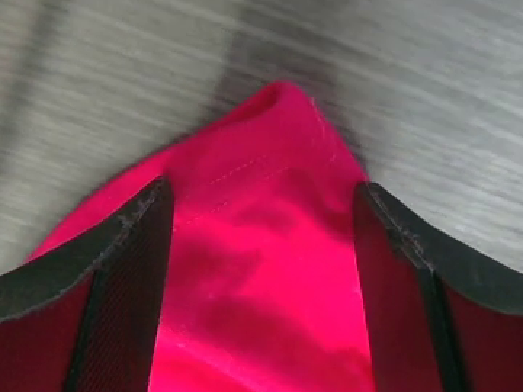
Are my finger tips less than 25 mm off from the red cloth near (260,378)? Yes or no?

No

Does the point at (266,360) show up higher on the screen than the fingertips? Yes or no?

No

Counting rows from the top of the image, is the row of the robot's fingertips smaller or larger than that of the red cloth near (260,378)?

Smaller

